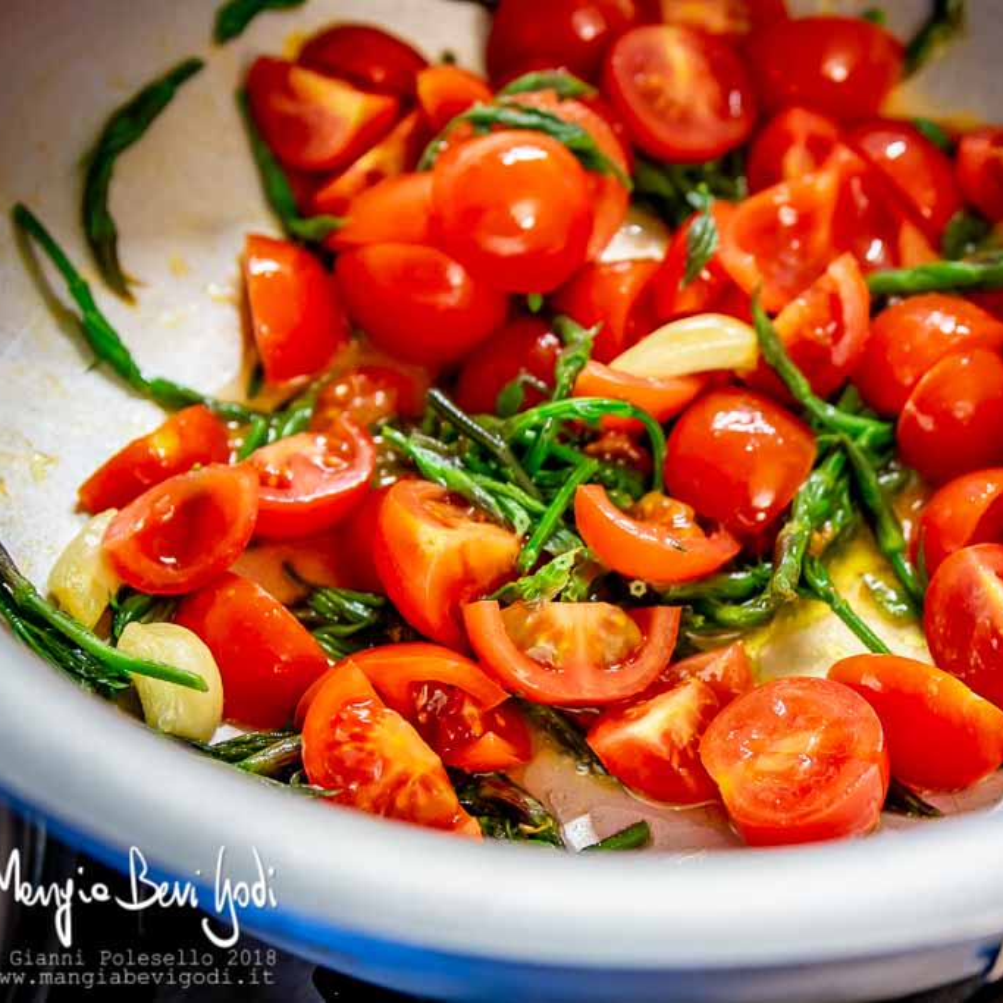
Judging from the image, the quartered tomato wedge near 573,648 is about 3.1 cm long.
The quartered tomato wedge near 573,648 has a depth from the camera of 33.0 cm.
A gripper closing on the quartered tomato wedge near 573,648 needs an opening of about 1.6 cm.
The width of the peeled garlic clove near 171,695 is 1.2 cm.
